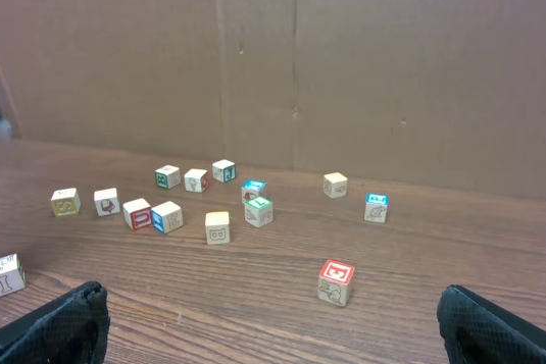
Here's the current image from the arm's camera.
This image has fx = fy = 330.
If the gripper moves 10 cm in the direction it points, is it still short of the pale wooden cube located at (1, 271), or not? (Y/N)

Y

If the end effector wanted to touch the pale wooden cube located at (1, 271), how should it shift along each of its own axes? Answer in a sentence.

The hand-frame displacement from the fingertips to the pale wooden cube located at (1, 271) is 11.4 in left, 6.2 in down and 7.7 in forward.

